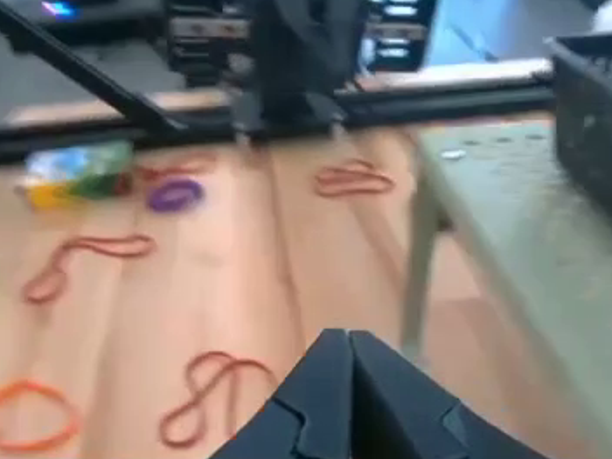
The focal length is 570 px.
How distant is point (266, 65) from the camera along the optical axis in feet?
1.198

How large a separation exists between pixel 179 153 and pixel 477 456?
603mm

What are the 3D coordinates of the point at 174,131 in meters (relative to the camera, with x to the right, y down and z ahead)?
(-0.148, -0.110, 0.641)

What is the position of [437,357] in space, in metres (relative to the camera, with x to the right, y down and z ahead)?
(0.085, 0.083, 0.363)

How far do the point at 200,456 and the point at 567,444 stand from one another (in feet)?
0.667

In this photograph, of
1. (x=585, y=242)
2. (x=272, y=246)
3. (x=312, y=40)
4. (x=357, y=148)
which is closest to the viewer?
(x=585, y=242)

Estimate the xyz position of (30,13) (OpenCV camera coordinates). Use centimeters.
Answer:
(-47.1, -37.0, 97.1)

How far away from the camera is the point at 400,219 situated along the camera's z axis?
1.639 feet

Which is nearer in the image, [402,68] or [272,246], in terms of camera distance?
[402,68]

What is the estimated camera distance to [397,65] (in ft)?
1.357

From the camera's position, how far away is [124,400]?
344 millimetres

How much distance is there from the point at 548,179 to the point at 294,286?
0.230 m

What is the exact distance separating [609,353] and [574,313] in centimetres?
1.7

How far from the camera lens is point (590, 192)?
221 mm

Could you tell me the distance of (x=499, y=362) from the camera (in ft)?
1.169

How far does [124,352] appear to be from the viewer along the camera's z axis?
37.9 cm

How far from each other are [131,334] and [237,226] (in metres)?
0.148

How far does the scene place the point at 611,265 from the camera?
0.619 feet

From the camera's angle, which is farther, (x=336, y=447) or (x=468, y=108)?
(x=468, y=108)

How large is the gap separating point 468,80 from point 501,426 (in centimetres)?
51.7

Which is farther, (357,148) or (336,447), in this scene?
(357,148)

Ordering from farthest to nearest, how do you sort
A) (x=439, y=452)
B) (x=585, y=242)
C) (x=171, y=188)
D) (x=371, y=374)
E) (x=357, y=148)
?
(x=357, y=148)
(x=171, y=188)
(x=585, y=242)
(x=371, y=374)
(x=439, y=452)

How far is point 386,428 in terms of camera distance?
0.072m
